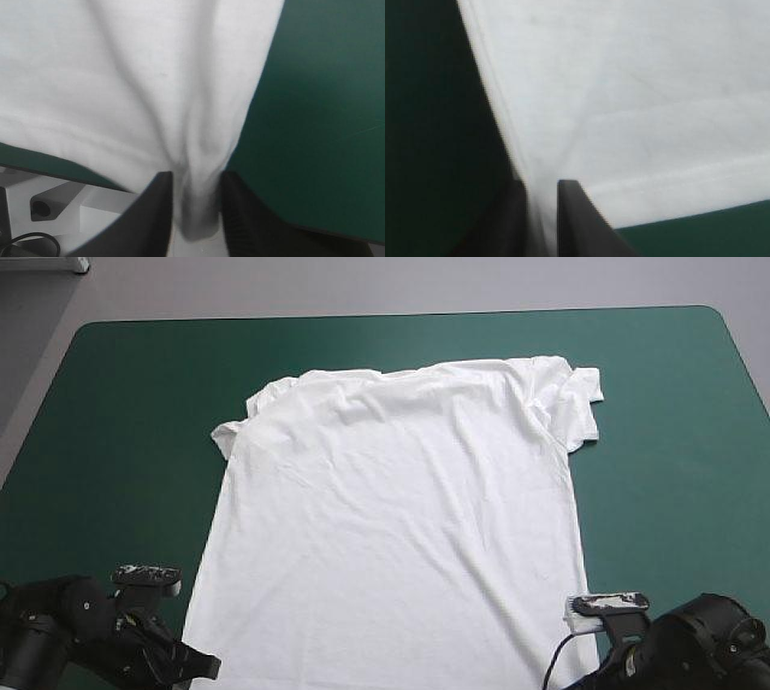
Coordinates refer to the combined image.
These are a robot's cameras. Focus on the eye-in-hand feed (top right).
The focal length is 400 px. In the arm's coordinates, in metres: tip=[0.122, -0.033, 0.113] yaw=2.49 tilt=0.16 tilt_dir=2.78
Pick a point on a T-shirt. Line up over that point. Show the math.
T-shirt: at (640, 66)
Spot straight below the gripper: (531, 160)
Gap right in the image: about 0.046 m
Gap up in the image: about 0.031 m
Image right, in the arm's axes = (cos(yaw), sin(yaw)) = (cos(2.49), sin(2.49)) = (-0.795, 0.606)
Image up, in the arm's axes = (-sin(yaw), cos(yaw)) = (-0.606, -0.795)
Move = gap right * image right + gap up * image up = 0.046 * (-0.795, 0.606) + 0.031 * (-0.606, -0.795) = (-0.055, 0.003) m
Target = tip + move = (0.122, -0.033) + (-0.055, 0.003) = (0.067, -0.030) m
Length of the move = sqrt((-0.055)^2 + 0.003^2) = 0.055 m
Lined up before moving (within 0.02 m)? 0.055 >= 0.02, so no
